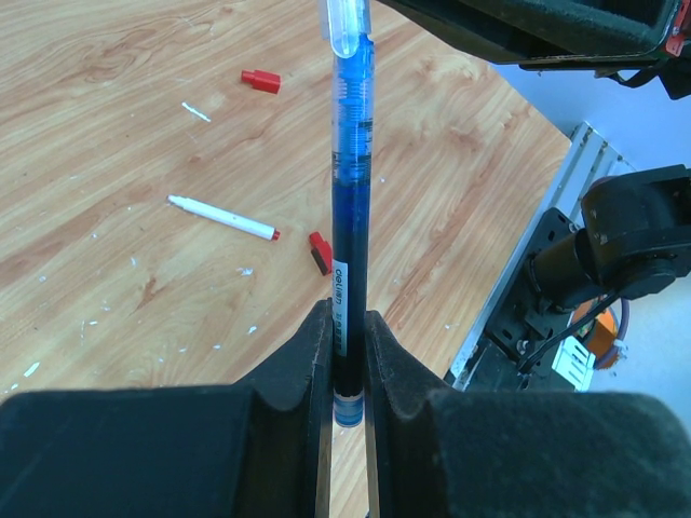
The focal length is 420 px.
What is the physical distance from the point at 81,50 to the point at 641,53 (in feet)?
1.235

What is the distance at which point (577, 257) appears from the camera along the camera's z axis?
1.187ft

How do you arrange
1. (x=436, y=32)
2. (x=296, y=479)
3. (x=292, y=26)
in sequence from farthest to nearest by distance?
(x=292, y=26), (x=436, y=32), (x=296, y=479)

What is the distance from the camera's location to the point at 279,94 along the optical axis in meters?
0.387

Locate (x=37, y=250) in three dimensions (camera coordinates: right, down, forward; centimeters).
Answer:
(-19.4, -0.7, 25.7)

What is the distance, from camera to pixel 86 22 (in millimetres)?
336

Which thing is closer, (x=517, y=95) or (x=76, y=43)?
(x=76, y=43)

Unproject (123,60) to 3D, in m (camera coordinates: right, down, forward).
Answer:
(-0.184, -0.163, 0.335)

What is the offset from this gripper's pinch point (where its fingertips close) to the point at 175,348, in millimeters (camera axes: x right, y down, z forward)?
(-112, 36, 117)

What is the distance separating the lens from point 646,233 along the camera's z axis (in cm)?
29.7

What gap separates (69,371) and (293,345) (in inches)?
8.03

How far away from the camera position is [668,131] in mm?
556

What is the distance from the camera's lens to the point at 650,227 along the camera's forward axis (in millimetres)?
297

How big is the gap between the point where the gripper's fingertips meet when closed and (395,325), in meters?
0.196

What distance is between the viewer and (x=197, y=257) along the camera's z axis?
0.296m

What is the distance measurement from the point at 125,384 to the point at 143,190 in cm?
13.5

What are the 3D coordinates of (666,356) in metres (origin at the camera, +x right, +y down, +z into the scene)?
(0.349, 0.104, 0.463)

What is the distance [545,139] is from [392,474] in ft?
1.884

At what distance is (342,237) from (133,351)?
0.208 meters

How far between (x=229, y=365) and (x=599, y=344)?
366mm

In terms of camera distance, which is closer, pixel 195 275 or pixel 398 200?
pixel 195 275

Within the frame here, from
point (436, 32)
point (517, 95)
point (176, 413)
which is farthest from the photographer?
point (517, 95)

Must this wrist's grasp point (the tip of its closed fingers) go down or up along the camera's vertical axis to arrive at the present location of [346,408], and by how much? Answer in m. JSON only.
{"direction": "down", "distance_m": 0.024}

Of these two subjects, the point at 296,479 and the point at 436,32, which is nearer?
the point at 296,479

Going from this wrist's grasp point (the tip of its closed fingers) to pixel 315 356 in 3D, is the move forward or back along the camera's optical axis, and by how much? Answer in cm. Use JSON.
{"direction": "back", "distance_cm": 5.2}

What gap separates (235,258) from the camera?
307 millimetres

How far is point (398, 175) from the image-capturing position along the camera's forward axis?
1.337ft
